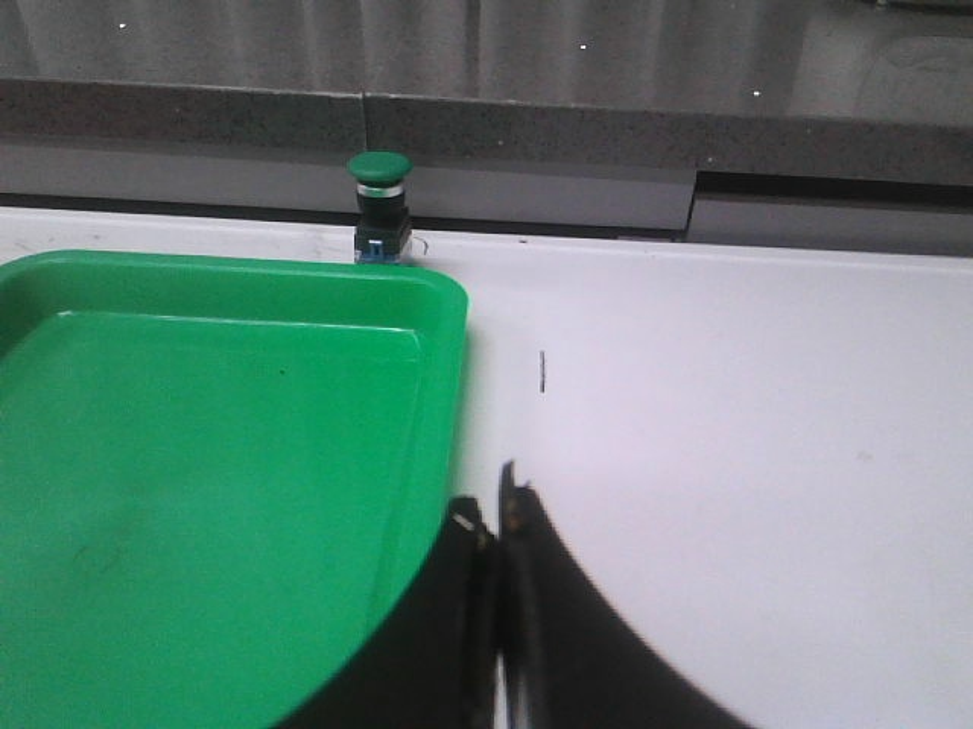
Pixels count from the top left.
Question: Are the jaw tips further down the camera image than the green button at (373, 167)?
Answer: Yes

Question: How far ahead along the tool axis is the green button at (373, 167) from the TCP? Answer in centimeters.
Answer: About 34.7 centimeters

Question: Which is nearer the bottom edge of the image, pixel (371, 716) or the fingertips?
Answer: Pixel (371, 716)

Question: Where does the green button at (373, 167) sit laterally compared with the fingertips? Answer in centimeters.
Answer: Left by 6.9 centimeters

